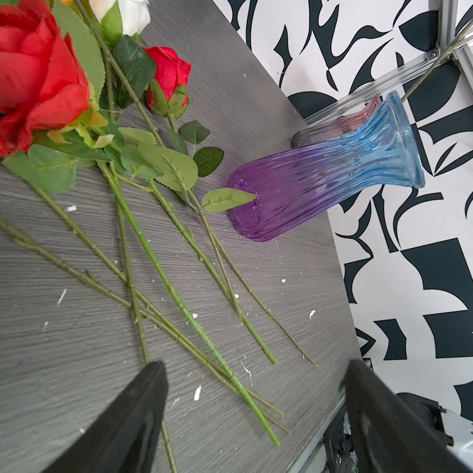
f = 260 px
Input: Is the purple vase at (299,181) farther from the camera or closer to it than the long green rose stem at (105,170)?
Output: farther
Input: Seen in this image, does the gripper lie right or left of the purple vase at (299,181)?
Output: left
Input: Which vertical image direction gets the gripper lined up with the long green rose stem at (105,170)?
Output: up
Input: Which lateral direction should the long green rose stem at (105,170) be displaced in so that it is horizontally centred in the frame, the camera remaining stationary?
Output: right
